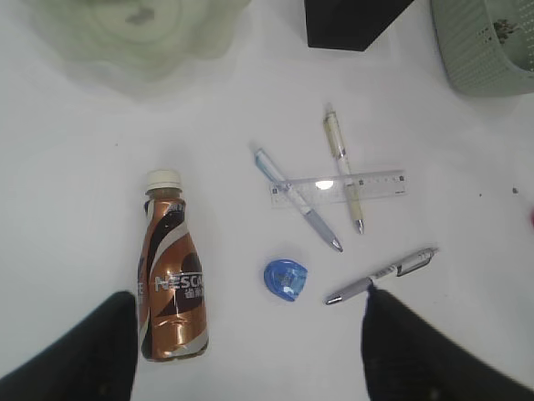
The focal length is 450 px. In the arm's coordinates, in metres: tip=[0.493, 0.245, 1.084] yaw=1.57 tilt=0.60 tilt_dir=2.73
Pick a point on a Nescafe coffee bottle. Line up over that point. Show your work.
Nescafe coffee bottle: pixel (172, 273)
Spot straight below the gripper: (161, 295)
Offset right in the picture ~ 0.008 m
Offset up in the picture ~ 0.018 m
Picture right, in the arm's axes = (cos(yaw), sin(yaw)) = (cos(1.57), sin(1.57)) = (0.001, 1.000)
Picture up, in the arm's axes = (-sin(yaw), cos(yaw)) = (-1.000, 0.001)
Move = offset right * picture right + offset up * picture up = 0.008 * (0.001, 1.000) + 0.018 * (-1.000, 0.001) = (-0.018, 0.008) m
New position = tip + move = (0.493, 0.245) + (-0.018, 0.008) = (0.475, 0.253) m
Distance to move = sqrt((-0.018)**2 + 0.008**2) = 0.01970 m
Lined up to begin with (within 0.02 m)? 0.01970 < 0.02, so yes
